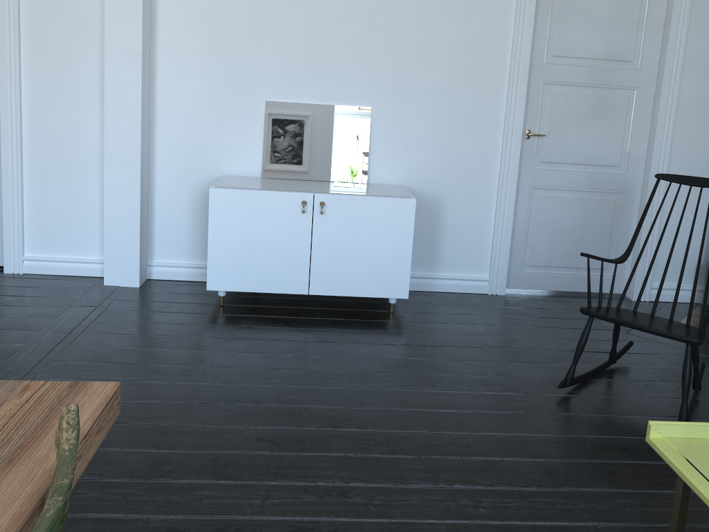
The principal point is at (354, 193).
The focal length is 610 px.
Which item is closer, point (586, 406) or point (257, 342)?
point (586, 406)

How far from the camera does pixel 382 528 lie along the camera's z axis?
1856 millimetres

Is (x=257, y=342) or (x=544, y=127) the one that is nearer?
(x=257, y=342)

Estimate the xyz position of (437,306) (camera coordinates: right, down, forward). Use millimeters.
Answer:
(539, 731, 3936)

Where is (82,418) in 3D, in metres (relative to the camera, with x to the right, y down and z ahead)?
(-0.46, 0.38, 1.04)

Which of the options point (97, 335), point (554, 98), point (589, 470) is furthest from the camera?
point (554, 98)

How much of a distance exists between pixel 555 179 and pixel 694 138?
99cm

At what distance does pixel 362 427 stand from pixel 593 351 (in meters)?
1.58

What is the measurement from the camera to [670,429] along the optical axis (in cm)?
912

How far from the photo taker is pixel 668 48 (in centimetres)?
406

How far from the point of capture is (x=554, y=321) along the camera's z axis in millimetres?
3807

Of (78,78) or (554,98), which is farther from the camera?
(554,98)

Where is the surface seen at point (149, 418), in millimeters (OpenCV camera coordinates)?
(-804, 882, 2386)

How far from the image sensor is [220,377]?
9.06 feet

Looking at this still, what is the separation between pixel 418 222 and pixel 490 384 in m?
1.49

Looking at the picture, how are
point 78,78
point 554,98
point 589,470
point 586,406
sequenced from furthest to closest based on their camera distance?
point 554,98
point 78,78
point 586,406
point 589,470

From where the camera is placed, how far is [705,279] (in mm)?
4188

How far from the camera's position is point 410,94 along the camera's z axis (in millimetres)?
4040

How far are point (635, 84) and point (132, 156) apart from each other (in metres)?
3.36

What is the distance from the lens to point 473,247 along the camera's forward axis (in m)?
4.23

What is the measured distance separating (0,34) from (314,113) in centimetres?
201

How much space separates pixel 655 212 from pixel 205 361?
3173mm

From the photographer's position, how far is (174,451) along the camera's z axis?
2.18 meters
